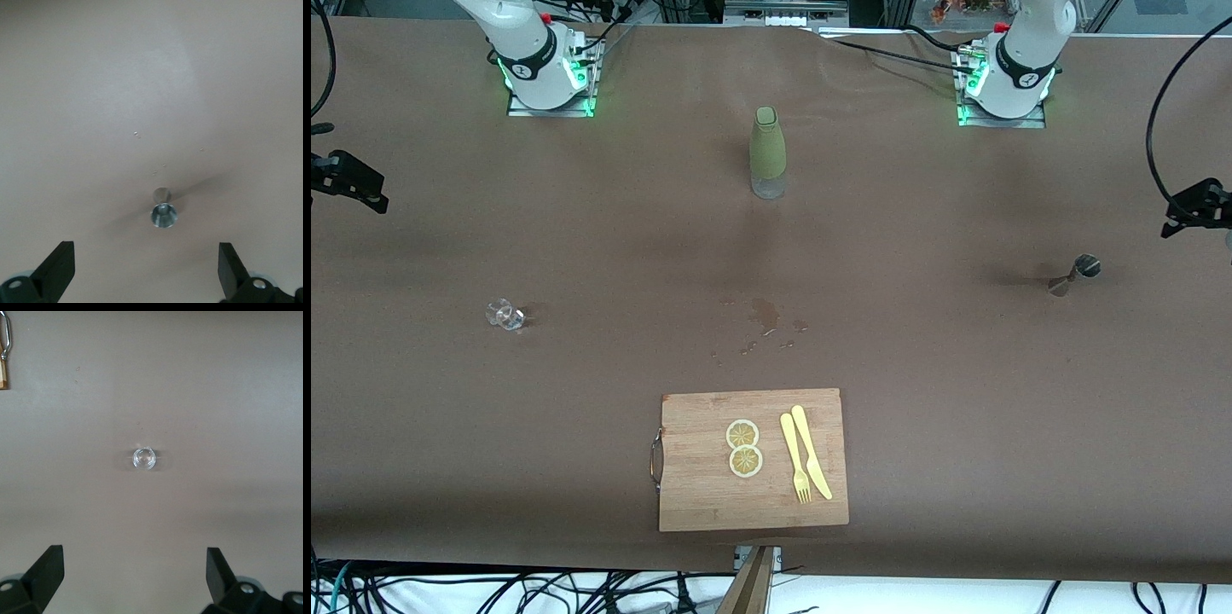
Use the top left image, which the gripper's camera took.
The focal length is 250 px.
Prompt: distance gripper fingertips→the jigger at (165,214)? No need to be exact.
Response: 0.29 meters.

